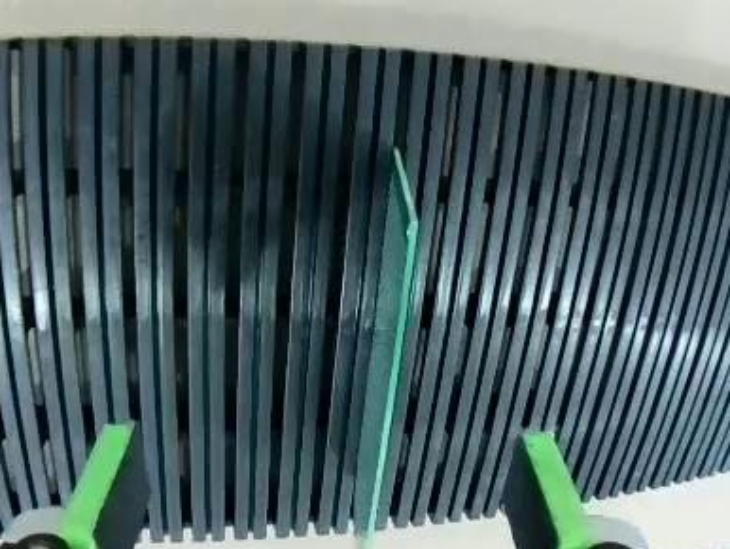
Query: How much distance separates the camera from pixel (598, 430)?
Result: approximately 26.4 centimetres
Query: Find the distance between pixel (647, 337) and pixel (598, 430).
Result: approximately 4.3 centimetres
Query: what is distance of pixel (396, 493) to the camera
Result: approximately 25.7 centimetres
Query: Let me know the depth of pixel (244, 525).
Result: approximately 23.9 centimetres
